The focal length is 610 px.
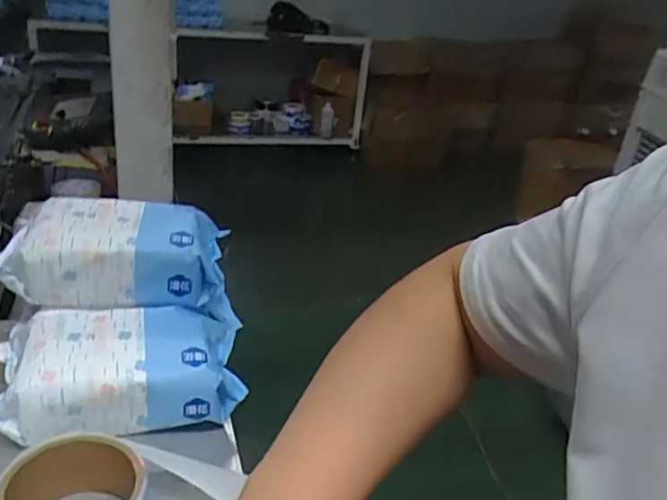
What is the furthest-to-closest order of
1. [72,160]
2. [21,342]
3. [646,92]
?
1. [646,92]
2. [72,160]
3. [21,342]

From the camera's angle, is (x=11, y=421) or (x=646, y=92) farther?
(x=646, y=92)

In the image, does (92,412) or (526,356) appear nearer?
(526,356)

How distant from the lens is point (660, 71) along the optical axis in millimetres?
1383

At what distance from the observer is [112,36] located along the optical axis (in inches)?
38.86

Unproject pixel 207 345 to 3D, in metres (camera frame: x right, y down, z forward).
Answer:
(-0.103, 0.077, 0.494)

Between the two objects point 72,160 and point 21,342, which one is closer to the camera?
point 21,342

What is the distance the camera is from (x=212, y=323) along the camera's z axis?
543 mm

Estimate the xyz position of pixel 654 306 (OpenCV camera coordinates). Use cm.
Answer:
(12.7, 2.3, 24.8)

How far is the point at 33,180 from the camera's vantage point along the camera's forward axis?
1131 millimetres

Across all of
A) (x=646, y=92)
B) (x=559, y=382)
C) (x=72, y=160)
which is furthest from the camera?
(x=646, y=92)

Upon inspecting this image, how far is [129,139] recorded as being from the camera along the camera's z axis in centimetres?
111.3

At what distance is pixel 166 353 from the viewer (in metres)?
0.476

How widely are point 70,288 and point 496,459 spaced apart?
4.496 feet

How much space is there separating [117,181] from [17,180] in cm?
18.0

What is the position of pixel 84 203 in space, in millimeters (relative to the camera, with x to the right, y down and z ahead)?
(-221, -41, 534)

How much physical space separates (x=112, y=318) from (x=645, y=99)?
1.381 m

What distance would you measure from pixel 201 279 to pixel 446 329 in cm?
23.8

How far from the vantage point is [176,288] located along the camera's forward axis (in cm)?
51.7

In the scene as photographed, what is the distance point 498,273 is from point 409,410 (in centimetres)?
9.3

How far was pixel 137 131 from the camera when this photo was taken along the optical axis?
3.560 ft

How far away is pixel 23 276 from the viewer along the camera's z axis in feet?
1.588

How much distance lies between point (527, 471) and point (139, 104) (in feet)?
4.304
